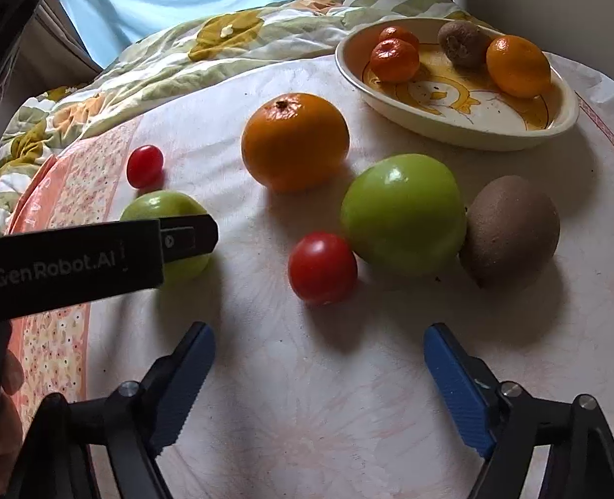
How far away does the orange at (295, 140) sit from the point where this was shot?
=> 14.1 cm
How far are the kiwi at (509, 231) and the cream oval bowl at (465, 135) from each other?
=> 6.8 cm
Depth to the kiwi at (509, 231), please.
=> 10.5 cm
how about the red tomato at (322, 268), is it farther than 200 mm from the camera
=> no
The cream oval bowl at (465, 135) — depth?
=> 14.4 cm
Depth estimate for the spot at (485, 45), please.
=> 17.8 cm
